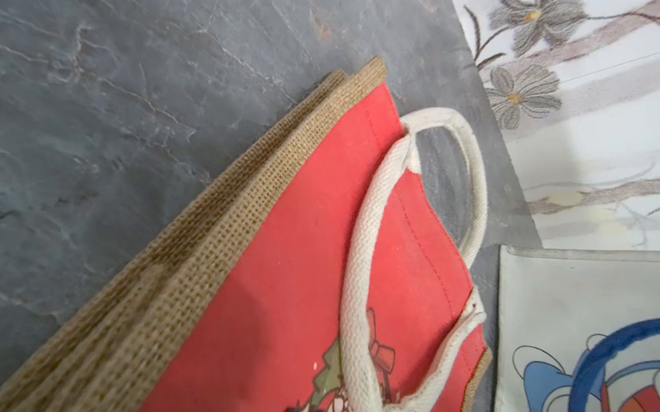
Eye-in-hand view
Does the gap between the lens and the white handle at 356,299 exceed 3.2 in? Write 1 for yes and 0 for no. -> 1
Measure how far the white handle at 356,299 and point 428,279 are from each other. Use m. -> 0.100 m
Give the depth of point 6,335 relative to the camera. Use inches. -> 3.4 in
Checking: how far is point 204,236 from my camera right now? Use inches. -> 4.7 in
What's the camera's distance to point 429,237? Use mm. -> 265 mm
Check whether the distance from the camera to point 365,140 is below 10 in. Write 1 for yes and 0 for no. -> 1
